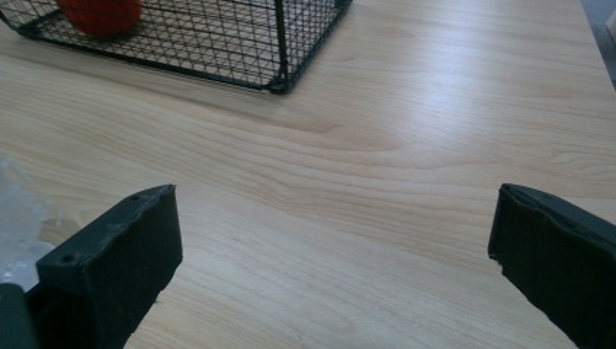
Q1. If I'm looking through this camera, how far away is the red cup near (98,15)? Answer in a sentence.
A1. The red cup near (98,15) sits about 302 mm away.

Q2. The point at (439,165) is how far from the camera? Tell me briefly.
A2. Around 209 mm.

Q3. What's the 3D distance the red cup near (98,15) to the point at (334,144)? Tell me briefly.
A3. About 269 mm, straight-line.

Q4. Distance to the point at (334,144) exceeds distance to the point at (313,271) by how much? Answer in a sentence.
A4. The gap is 60 mm.

Q5. Check whether the distance from the camera to the point at (589,130) is below 400 mm. Yes or no?
A5. Yes.

Q6. Depth-wise, which is further back, the point at (292,293) or the point at (227,215)? Tell me briefly.
A6. The point at (227,215), I'd say.

Q7. What's the camera's distance to the point at (477,330)? Tell me briefly.
A7. Roughly 144 mm from the viewpoint.

Q8. What's the distance between the point at (439,165) and the point at (313,271)? Answer in a sentence.
A8. I get 111 mm.

